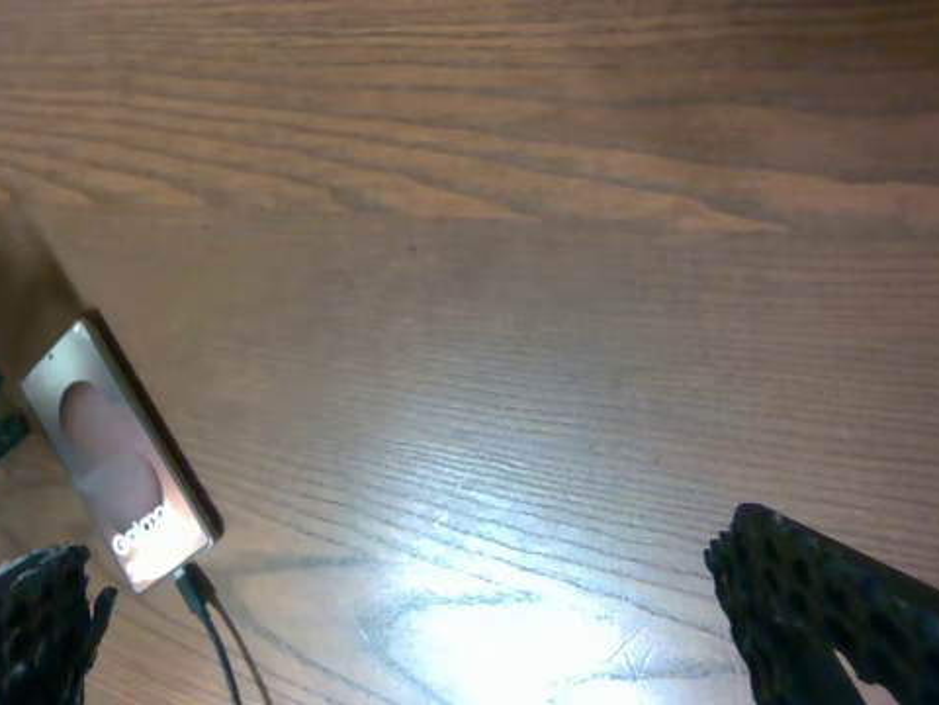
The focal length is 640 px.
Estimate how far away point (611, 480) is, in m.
0.290
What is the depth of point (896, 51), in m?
0.241
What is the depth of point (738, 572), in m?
0.089
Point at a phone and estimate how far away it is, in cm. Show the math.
Location: (118, 451)
Edges: (56, 343), (181, 562)
Size in the image = √((181 - 56)² + (562 - 343)²) = 252 px
True size ≈ 15.9 cm
Depth = focal length · true size / size in the image = 640 · 15.9 / 252 = 40.4 cm
